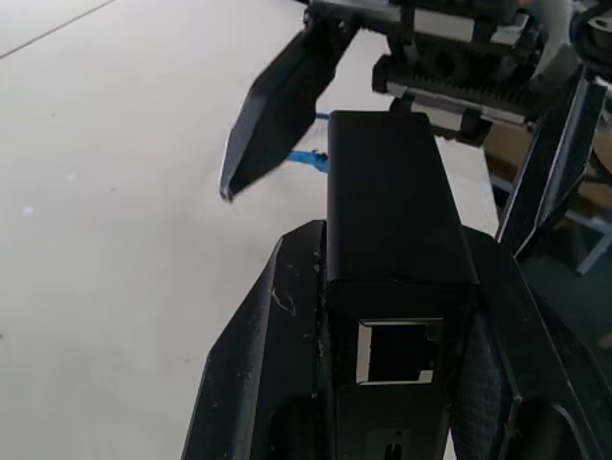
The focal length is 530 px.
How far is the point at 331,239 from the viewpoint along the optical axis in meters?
0.075

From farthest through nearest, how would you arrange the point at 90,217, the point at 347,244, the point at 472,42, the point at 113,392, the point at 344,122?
the point at 90,217, the point at 113,392, the point at 472,42, the point at 344,122, the point at 347,244

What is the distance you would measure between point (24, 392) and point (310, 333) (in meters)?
0.187

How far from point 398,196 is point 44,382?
0.187 meters

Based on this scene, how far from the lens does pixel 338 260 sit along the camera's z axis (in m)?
0.071

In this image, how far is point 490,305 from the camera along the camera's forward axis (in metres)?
0.068

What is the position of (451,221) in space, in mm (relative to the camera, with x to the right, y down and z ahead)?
(21, -1, 76)

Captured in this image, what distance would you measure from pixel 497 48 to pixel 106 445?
191mm

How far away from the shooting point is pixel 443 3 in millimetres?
140

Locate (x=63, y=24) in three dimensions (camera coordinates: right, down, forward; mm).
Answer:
(-204, -173, 441)

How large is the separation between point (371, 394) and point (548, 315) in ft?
0.087

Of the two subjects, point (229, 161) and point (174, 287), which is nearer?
point (229, 161)

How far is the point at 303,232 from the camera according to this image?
0.086m

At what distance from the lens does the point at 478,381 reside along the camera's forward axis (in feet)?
0.221

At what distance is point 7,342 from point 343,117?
188 millimetres

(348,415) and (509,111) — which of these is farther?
(509,111)

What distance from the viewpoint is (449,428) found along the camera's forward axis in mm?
81

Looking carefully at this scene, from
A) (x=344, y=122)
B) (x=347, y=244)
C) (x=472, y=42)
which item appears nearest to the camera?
(x=347, y=244)

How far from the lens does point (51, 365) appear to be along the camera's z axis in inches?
8.66

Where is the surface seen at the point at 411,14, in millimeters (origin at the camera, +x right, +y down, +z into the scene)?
(30, -61, 146)

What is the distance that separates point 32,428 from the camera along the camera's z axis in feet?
0.656

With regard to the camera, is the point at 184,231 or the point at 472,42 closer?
the point at 472,42

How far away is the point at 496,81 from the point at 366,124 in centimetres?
7.5
